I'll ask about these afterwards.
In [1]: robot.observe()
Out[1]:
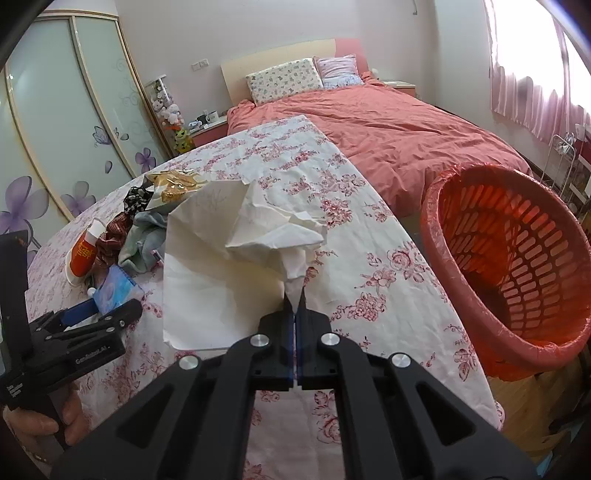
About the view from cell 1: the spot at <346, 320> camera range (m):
0.136
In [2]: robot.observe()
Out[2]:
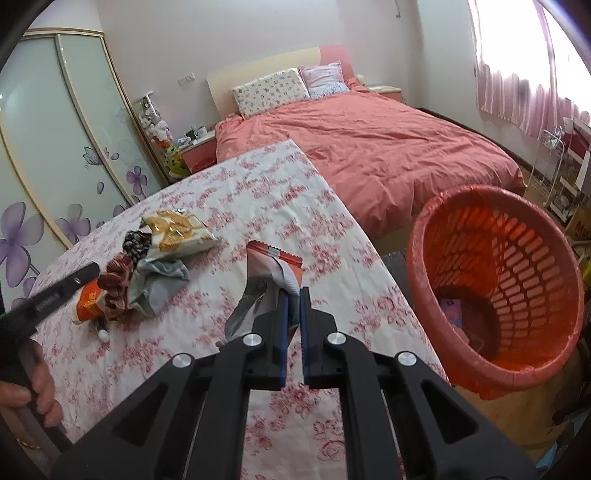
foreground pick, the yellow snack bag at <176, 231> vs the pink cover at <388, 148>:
yellow snack bag
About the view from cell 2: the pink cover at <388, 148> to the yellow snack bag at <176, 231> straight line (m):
0.933
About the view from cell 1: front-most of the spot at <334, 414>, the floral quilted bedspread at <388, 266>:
spot at <334, 414>
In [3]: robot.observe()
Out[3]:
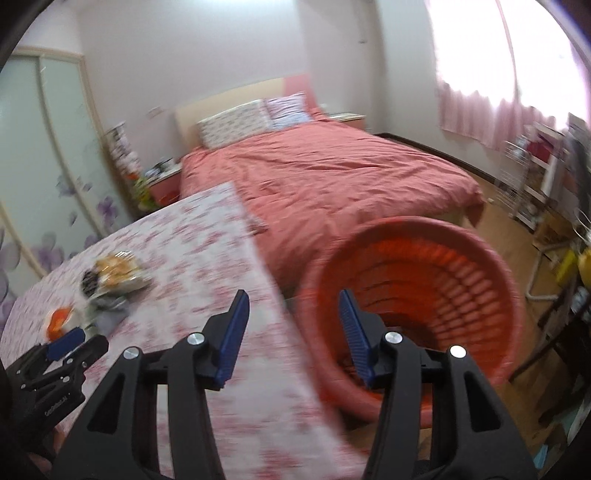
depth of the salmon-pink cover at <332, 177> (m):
1.018
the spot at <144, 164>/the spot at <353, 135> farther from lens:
spot at <144, 164>
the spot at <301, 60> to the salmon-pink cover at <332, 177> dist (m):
2.012
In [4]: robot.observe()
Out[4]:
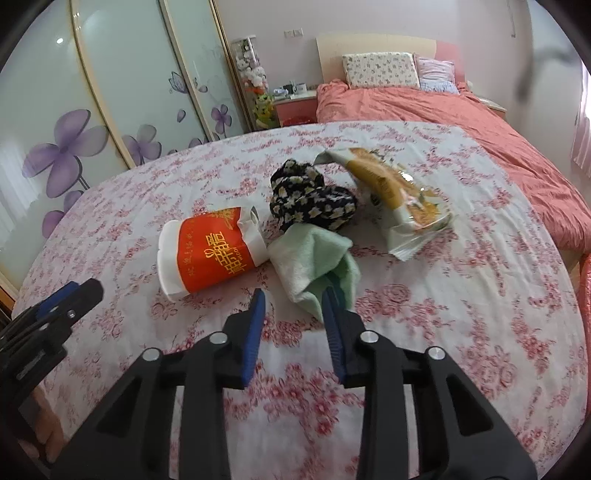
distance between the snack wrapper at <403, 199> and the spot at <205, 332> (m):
0.171
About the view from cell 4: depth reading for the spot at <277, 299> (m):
0.161
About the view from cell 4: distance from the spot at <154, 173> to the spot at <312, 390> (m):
0.492
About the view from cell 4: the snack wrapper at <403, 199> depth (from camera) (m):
0.141
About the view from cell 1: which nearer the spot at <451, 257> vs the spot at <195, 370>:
spot at <195, 370>
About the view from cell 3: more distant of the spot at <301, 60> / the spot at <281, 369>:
spot at <301, 60>
